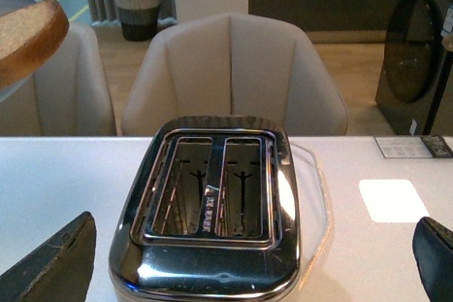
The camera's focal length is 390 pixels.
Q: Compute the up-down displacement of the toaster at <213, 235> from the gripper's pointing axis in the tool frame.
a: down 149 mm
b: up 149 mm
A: a
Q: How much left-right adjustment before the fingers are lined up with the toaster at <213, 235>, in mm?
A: Left 15 mm.
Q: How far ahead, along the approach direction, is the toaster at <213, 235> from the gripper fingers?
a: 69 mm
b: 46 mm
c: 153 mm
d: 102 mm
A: c
